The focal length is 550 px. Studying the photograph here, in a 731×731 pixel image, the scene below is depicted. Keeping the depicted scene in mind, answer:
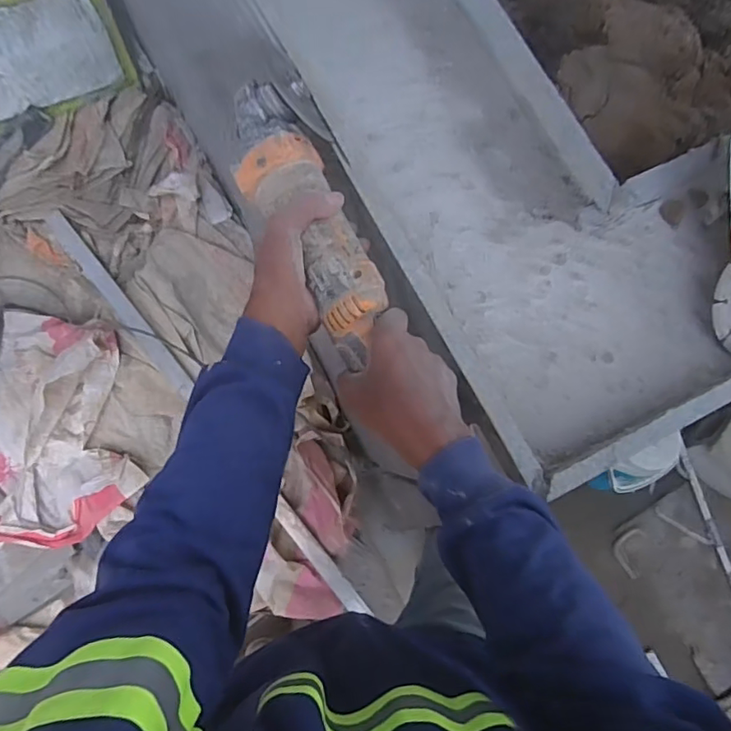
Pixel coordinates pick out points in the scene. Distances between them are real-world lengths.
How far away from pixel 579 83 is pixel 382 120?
196mm

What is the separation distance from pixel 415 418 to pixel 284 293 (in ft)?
0.50

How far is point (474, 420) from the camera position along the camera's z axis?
0.49 meters

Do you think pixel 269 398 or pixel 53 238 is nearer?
pixel 269 398

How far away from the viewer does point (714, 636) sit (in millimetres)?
1260

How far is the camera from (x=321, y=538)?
1.14 metres

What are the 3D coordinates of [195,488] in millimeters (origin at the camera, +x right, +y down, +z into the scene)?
(-117, 87, 369)

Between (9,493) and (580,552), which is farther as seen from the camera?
(580,552)

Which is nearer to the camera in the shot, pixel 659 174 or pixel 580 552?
pixel 659 174

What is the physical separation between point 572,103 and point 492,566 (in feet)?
1.52

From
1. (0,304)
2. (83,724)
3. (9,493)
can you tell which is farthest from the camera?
(0,304)

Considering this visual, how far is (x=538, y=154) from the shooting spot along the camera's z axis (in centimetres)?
56.9

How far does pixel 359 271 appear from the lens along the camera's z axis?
1.558ft

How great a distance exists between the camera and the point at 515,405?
0.49 m

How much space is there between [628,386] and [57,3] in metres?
1.54

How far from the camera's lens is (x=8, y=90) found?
1.33 meters

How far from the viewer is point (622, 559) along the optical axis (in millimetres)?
1289

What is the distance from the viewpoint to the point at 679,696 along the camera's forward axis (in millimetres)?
305

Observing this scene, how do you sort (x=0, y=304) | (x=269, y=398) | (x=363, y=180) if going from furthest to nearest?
(x=0, y=304) > (x=363, y=180) > (x=269, y=398)

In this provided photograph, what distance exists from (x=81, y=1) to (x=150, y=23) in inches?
5.85

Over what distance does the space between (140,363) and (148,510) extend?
0.94m

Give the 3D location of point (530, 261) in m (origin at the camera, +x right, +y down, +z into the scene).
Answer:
(0.159, -0.096, 0.540)

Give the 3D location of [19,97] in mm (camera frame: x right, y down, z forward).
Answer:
(-808, -614, 1346)
